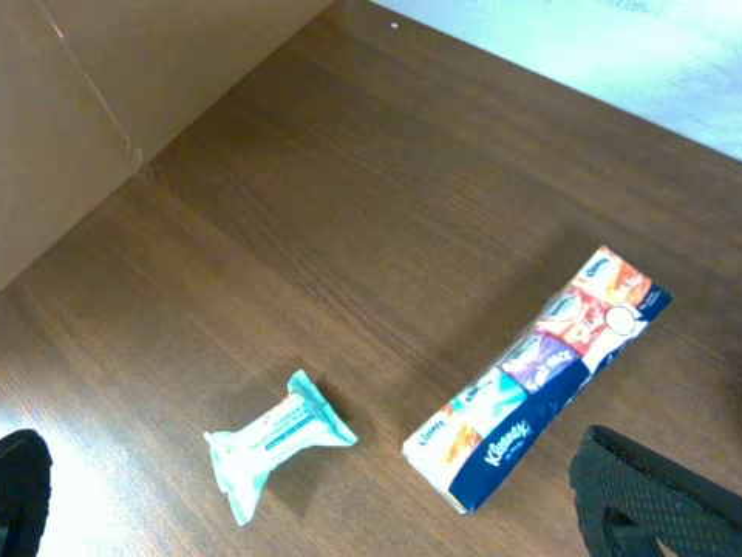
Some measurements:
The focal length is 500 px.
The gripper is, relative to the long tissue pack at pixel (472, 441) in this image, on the left.
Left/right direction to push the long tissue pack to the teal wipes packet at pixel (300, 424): left.
